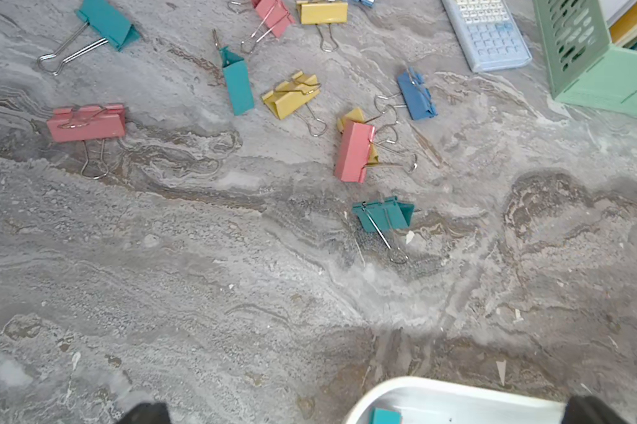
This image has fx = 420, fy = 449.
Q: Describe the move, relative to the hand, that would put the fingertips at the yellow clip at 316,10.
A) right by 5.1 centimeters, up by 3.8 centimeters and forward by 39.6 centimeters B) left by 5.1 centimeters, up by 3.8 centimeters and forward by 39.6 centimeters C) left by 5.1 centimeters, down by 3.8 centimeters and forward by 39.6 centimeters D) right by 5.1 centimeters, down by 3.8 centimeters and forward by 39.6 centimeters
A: B)
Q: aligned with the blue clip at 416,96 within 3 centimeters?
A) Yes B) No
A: B)
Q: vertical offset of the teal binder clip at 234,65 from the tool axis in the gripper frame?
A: Up by 1.2 centimeters
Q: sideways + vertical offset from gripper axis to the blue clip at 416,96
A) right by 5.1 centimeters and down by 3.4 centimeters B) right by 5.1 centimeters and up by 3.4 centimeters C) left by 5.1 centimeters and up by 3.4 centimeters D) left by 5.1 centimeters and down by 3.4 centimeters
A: A)
